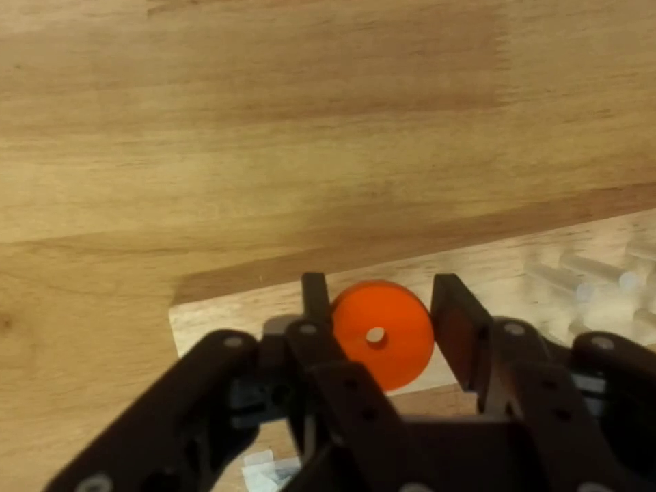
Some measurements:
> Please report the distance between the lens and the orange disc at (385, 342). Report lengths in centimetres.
17.3 centimetres
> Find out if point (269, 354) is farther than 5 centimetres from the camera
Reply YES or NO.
YES
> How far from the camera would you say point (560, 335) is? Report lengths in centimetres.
21.9 centimetres
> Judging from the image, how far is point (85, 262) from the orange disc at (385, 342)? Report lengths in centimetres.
12.2 centimetres
